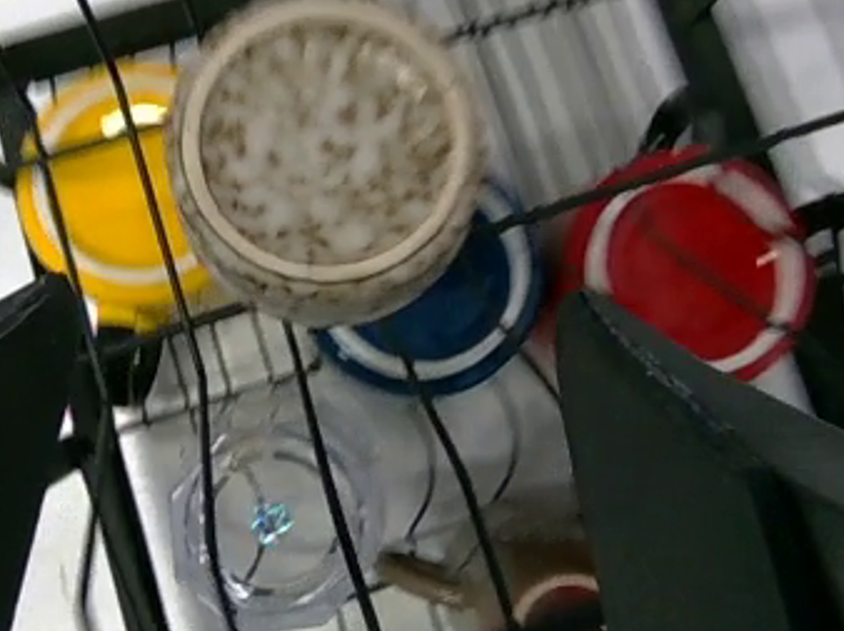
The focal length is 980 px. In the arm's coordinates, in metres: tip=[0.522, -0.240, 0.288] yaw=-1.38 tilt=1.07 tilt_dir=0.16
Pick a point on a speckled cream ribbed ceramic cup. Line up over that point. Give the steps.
Speckled cream ribbed ceramic cup: at (325, 133)
Where the gripper would land: (313, 326)
Gap right in the image ≈ 0.001 m
Gap up in the image ≈ 0.038 m
Image right, in the arm's axes = (cos(yaw), sin(yaw)) = (cos(-1.38), sin(-1.38)) = (0.190, -0.982)
Image up, in the arm's axes = (-sin(yaw), cos(yaw)) = (0.982, 0.190)
Move = gap right × image right + gap up × image up = 0.001 × (0.190, -0.982) + 0.038 × (0.982, 0.190) = (0.038, 0.006) m
Goal = tip + move = (0.522, -0.240) + (0.038, 0.006) = (0.560, -0.234) m
Distance to move = √(0.038² + 0.006²) = 0.038 m
Lined up already (within 0.02 m)? 0.038 ≥ 0.02, so no
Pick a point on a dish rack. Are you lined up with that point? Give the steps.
Dish rack: at (775, 3)
Where the gripper would land: (313, 326)
Gap right in the image ≈ 0.214 m
Gap up in the image ≈ 0.165 m
Image right, in the arm's axes = (cos(yaw), sin(yaw)) = (cos(-1.38), sin(-1.38)) = (0.190, -0.982)
Image up, in the arm's axes = (-sin(yaw), cos(yaw)) = (0.982, 0.190)
Move = gap right × image right + gap up × image up = 0.214 × (0.190, -0.982) + 0.165 × (0.982, 0.190) = (0.203, -0.179) m
Goal = tip + move = (0.522, -0.240) + (0.203, -0.179) = (0.725, -0.419) m
Distance to move = √(0.203² + (-0.179)²) = 0.271 m
Lined up (within 0.02 m)? 0.271 ≥ 0.02, so no
